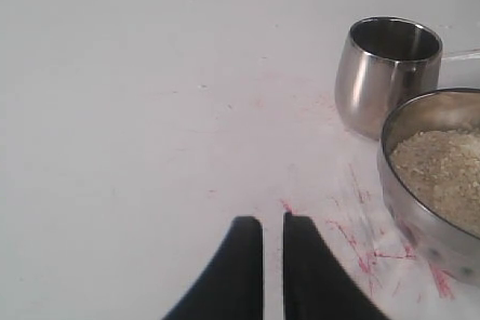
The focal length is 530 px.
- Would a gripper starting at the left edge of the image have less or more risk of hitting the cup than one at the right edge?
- less
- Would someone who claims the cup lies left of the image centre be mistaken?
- yes
